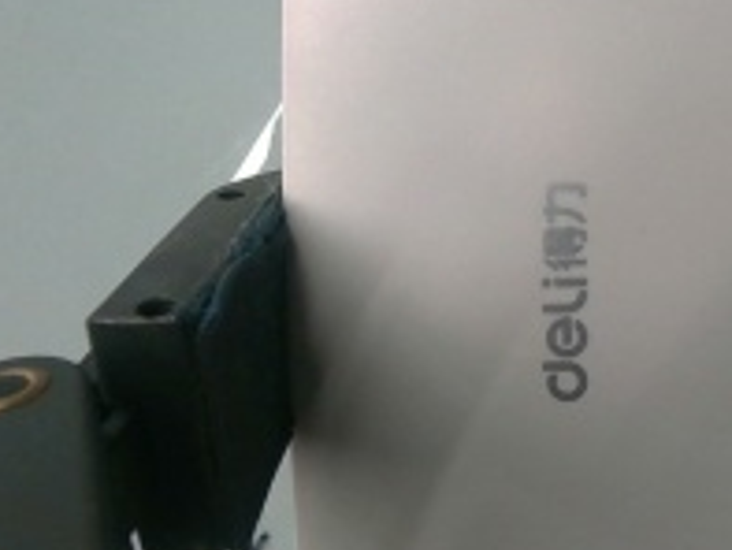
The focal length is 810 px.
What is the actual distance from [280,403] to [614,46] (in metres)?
0.055

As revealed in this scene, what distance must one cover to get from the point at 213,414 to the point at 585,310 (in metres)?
0.040

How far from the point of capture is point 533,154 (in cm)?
8.7

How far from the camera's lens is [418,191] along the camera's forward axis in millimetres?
91

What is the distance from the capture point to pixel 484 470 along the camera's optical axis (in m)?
0.092

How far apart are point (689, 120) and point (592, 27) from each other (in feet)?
0.048

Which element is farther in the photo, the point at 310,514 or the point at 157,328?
the point at 310,514

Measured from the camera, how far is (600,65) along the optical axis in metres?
0.085

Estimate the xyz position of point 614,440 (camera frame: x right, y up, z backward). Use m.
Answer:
(0.028, -0.019, -0.088)

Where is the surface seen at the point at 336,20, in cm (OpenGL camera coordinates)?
(-0.3, 2.9, -9.3)

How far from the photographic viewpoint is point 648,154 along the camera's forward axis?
8.4 cm

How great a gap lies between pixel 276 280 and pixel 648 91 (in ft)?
0.151

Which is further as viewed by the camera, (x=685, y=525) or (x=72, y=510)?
(x=685, y=525)

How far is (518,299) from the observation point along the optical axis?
0.089m

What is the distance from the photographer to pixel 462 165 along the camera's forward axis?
8.9 centimetres

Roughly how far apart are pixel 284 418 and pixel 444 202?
31 millimetres

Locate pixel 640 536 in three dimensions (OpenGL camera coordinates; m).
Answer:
(0.032, -0.030, -0.089)

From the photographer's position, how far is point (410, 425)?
94 mm

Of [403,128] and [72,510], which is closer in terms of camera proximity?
[72,510]

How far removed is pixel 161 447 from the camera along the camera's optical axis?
0.077m

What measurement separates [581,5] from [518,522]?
0.193ft
